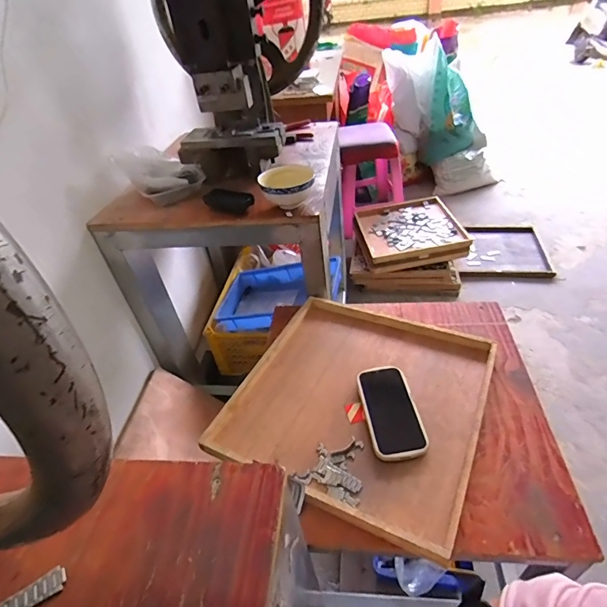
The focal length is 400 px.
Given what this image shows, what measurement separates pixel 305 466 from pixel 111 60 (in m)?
1.037

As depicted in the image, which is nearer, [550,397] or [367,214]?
[550,397]

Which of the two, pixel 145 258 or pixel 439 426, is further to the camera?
pixel 145 258

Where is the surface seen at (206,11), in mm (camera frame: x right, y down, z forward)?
(-182, -549, 756)

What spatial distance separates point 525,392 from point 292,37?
1.759 metres

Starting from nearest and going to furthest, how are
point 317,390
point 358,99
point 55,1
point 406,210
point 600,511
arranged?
point 317,390
point 55,1
point 600,511
point 406,210
point 358,99

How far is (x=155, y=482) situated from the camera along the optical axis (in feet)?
1.324

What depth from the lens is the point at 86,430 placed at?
14.3cm

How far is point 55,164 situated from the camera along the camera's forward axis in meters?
0.779

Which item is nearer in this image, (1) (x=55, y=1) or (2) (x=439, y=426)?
(2) (x=439, y=426)

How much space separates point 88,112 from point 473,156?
6.642ft

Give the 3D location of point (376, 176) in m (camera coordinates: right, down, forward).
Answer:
(0.424, -0.737, 2.306)

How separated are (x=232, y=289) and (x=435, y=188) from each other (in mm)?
1616

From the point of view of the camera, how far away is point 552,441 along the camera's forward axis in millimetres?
606

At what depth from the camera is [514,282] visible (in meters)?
1.647

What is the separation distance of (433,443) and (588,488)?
75.6 cm

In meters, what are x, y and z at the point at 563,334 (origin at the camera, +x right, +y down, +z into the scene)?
(0.950, 0.115, 1.425)

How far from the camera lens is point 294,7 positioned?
1.747m

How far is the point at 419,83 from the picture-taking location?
2162 millimetres

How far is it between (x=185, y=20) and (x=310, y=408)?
2.536 ft

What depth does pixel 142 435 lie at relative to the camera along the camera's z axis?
0.989 m

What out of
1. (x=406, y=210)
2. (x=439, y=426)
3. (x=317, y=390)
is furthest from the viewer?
(x=406, y=210)

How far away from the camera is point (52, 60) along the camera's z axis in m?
0.780
